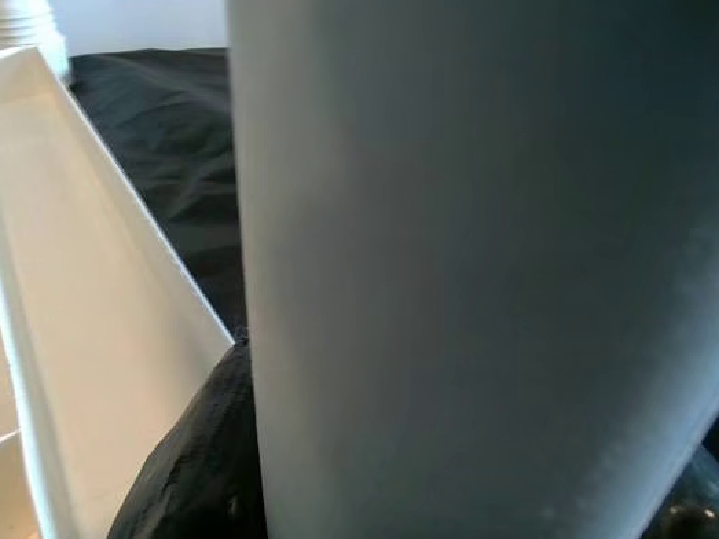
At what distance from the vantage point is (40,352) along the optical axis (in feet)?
0.45

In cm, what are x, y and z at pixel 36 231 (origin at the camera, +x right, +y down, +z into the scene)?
(-11.0, -1.3, 18.9)

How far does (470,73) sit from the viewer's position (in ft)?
0.12

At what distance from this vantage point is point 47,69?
0.31 meters

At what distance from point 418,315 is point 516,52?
2.1cm

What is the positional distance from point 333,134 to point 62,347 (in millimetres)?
124

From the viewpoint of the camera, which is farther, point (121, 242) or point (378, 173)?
point (121, 242)

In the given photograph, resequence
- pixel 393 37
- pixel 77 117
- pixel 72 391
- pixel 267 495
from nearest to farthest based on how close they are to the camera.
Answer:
pixel 393 37, pixel 267 495, pixel 72 391, pixel 77 117

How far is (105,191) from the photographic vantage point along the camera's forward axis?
0.705 feet

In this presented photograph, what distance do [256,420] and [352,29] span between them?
4.3 centimetres

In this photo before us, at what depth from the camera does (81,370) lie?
0.13 meters

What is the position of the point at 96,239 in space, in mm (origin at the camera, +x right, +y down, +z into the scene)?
(-88, -10, 186)

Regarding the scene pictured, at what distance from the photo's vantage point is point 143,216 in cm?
20.0

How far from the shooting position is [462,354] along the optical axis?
0.158ft

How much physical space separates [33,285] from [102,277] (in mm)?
19

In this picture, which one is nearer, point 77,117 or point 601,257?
point 601,257

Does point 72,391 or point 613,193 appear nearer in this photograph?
point 613,193

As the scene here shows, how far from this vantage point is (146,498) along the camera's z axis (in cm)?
5.8

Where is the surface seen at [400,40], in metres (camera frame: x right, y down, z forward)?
(0.003, -0.016, 0.039)

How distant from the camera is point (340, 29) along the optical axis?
0.133 feet

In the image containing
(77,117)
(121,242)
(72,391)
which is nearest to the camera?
(72,391)
